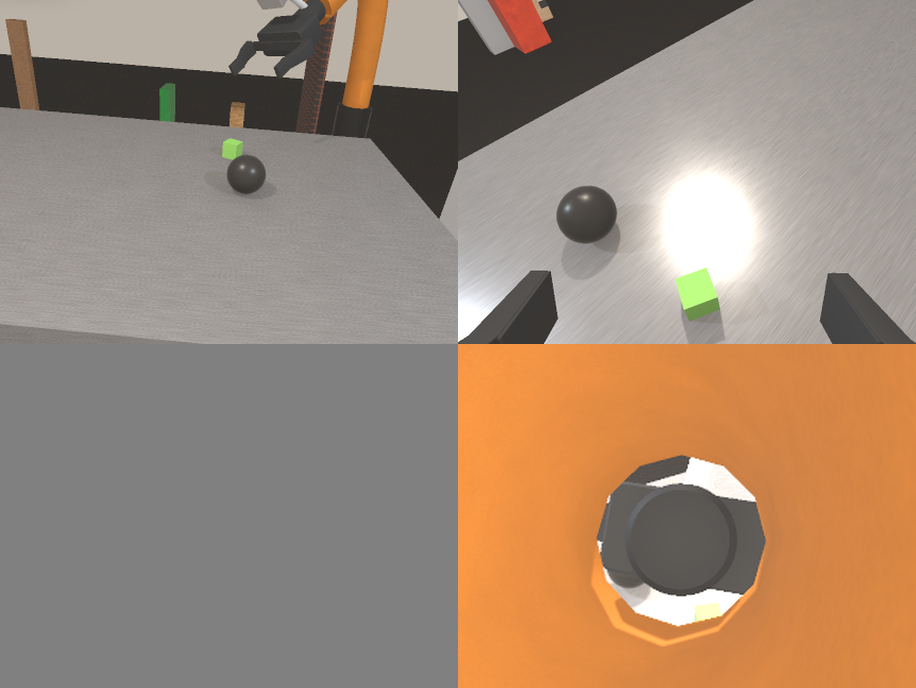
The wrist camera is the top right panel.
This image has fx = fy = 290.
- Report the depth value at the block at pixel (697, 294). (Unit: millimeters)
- 220 mm
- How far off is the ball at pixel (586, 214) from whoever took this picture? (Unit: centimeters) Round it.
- 26 cm
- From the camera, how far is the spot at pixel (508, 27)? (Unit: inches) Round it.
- 90 in
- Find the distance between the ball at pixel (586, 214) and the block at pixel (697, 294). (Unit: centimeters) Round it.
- 12 cm
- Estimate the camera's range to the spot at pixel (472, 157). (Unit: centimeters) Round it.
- 43 cm
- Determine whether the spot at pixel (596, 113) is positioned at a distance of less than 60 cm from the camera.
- Yes
